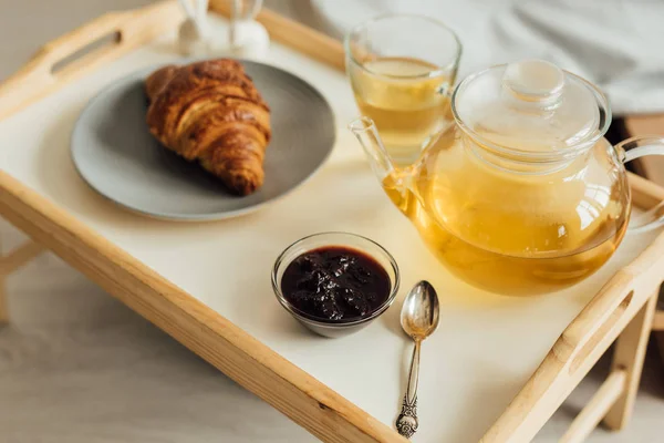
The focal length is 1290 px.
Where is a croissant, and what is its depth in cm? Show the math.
Position in the image: (211, 120)
Opposite edges: (162, 68), (263, 177)
Size in pixels = √((263 − 162)² + (177 − 68)²) = 149 px
Physical size ≈ 11.4 cm
Depth = focal length × physical size / size in pixels = 1290 × 11.4 / 149 = 98.7 cm
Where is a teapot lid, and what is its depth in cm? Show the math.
Position in the image: (531, 107)
Opposite edges: (453, 99), (610, 116)
Size in pixels = √((610 − 453)² + (116 − 99)²) = 158 px
Physical size ≈ 10.1 cm
Depth = focal length × physical size / size in pixels = 1290 × 10.1 / 158 = 82.5 cm
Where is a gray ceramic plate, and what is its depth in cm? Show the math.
Position in the image: (183, 181)
Opposite edges: (74, 163), (333, 136)
Size in pixels = √((333 − 74)² + (163 − 136)²) = 260 px
Physical size ≈ 20.3 cm
Depth = focal length × physical size / size in pixels = 1290 × 20.3 / 260 = 100.7 cm
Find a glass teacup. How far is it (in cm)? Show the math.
Position in the image: (404, 79)
Opposite edges: (395, 14), (413, 161)
Size in pixels = √((413 − 395)² + (161 − 14)²) = 148 px
Physical size ≈ 11.3 cm
Depth = focal length × physical size / size in pixels = 1290 × 11.3 / 148 = 98.5 cm
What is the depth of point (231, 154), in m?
0.957
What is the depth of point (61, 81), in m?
1.078
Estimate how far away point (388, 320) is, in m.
0.875
